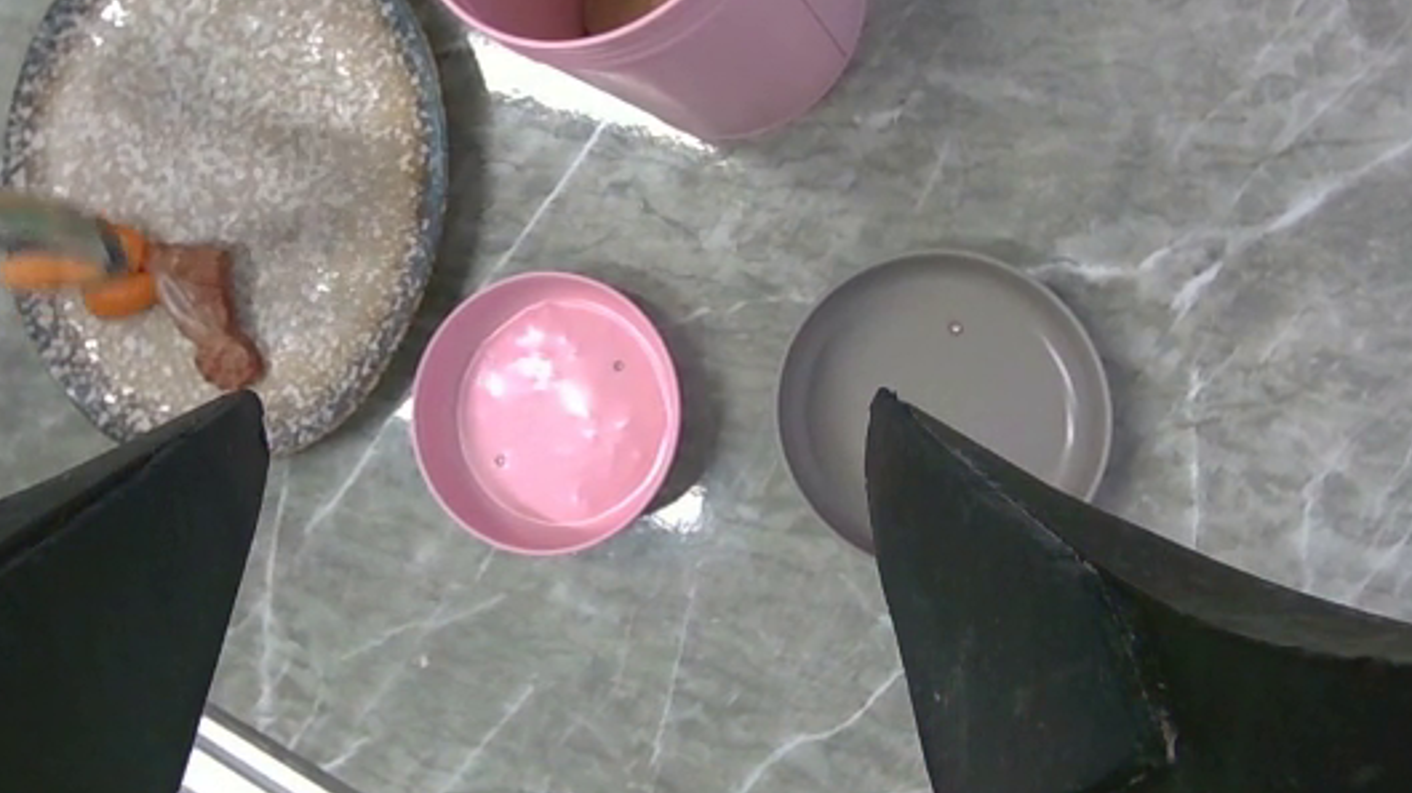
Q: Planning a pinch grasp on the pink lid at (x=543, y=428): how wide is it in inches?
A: 4.3
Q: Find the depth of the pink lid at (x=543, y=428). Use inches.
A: 17.2
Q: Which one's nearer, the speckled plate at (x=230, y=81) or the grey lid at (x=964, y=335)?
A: grey lid
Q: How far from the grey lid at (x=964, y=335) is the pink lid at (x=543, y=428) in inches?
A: 6.7
